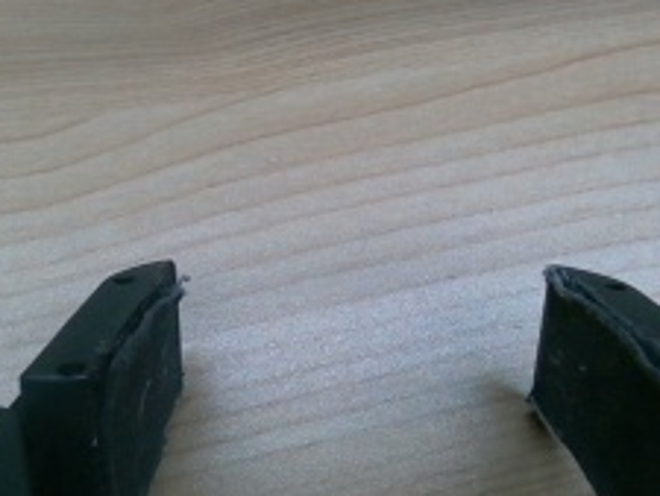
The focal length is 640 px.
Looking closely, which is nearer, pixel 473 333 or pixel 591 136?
pixel 473 333

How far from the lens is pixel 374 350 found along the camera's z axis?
0.368 ft

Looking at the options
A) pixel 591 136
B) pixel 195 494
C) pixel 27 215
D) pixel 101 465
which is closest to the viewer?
pixel 101 465

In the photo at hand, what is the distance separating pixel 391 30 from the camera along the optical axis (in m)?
0.159

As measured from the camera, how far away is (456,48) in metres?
0.157

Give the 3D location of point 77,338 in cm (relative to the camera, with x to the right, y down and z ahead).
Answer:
(-2.9, 1.0, 7.1)

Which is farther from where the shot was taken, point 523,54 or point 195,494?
point 523,54

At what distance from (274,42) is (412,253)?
6.5 cm

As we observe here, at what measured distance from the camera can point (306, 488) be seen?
0.323 feet

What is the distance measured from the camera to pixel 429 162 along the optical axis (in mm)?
136

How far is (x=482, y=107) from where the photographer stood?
0.146 metres

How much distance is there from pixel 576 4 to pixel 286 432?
13.4 cm

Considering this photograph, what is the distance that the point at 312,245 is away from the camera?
123 mm

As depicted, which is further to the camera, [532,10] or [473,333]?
[532,10]

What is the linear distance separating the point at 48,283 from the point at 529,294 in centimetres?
8.9

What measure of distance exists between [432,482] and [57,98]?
0.363 feet

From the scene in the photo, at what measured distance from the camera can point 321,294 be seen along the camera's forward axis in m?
0.117

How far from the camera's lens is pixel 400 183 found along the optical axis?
13.3 centimetres

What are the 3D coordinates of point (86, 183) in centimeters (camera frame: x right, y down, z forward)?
(-4.9, -1.3, 12.7)

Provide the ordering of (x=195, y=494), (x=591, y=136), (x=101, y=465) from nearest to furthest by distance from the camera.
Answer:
(x=101, y=465) < (x=195, y=494) < (x=591, y=136)

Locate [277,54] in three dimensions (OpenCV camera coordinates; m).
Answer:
(-0.013, -0.045, 0.151)

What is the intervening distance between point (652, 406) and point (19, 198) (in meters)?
0.114

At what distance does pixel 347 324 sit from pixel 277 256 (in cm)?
1.9
